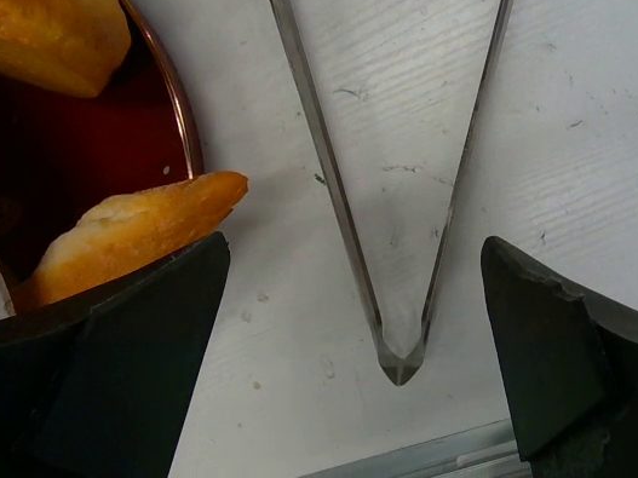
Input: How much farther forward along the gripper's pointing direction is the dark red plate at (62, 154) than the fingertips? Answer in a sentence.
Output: Along the tool axis, the dark red plate sits beyond the tool tip by 10.0 cm.
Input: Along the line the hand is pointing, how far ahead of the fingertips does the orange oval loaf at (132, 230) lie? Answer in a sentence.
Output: The fingertips would draw level with the orange oval loaf at (132, 230) after a forward move of 2.5 cm.
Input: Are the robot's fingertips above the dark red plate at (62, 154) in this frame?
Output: No.
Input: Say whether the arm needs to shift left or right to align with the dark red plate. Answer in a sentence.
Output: To bring the tool in line with the dark red plate, nudge it left.
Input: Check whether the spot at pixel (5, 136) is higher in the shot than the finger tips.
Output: Yes.
